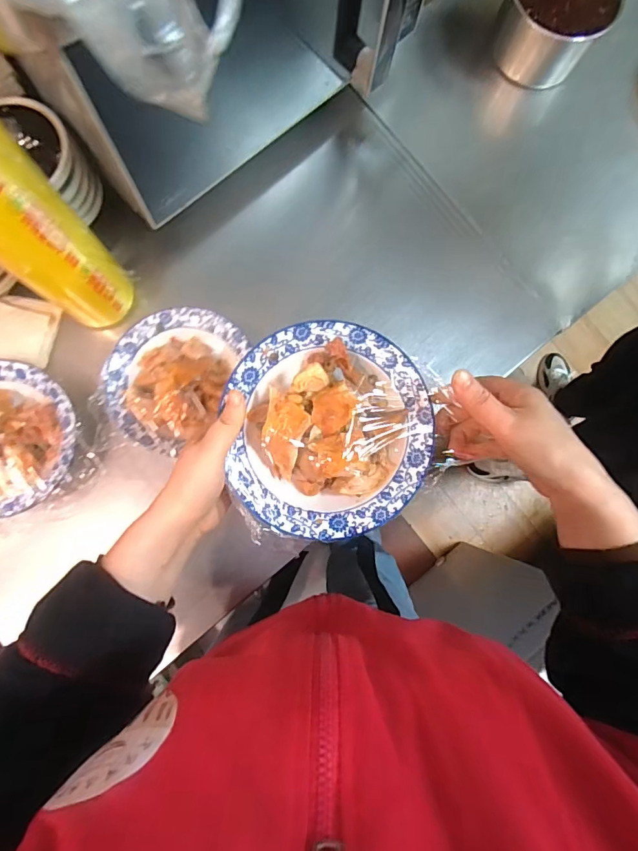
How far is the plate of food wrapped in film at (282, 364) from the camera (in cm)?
36.3
